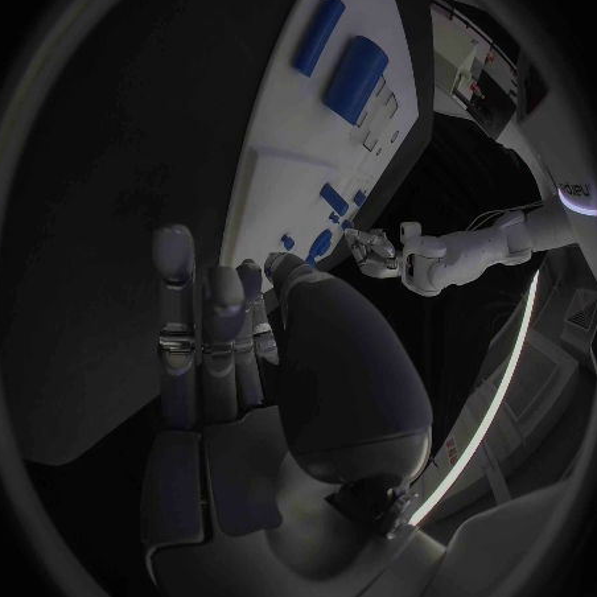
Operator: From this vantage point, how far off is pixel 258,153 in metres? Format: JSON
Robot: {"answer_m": 0.111}
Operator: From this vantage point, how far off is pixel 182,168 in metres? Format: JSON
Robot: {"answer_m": 0.089}
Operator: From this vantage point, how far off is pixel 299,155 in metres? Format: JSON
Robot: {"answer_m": 0.150}
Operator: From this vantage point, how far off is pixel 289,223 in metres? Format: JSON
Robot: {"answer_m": 0.219}
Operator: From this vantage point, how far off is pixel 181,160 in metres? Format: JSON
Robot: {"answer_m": 0.085}
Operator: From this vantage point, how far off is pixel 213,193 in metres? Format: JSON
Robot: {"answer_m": 0.123}
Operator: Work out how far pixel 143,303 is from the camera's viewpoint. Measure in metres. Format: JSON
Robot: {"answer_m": 0.130}
